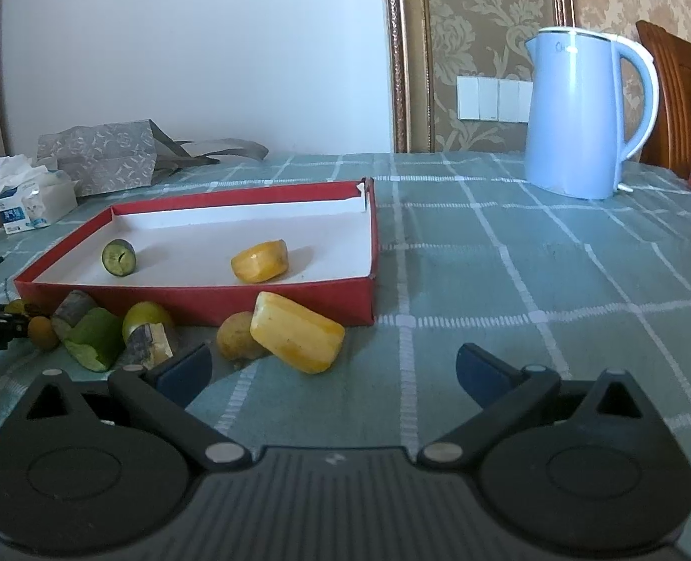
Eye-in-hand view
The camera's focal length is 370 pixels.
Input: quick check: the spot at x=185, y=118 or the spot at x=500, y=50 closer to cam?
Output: the spot at x=500, y=50
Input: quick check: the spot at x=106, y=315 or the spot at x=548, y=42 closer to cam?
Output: the spot at x=106, y=315
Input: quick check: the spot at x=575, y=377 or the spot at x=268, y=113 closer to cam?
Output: the spot at x=575, y=377
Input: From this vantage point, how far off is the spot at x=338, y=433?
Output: approx. 0.164 m
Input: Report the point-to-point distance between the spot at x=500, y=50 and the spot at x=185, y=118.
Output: approx. 0.733 m
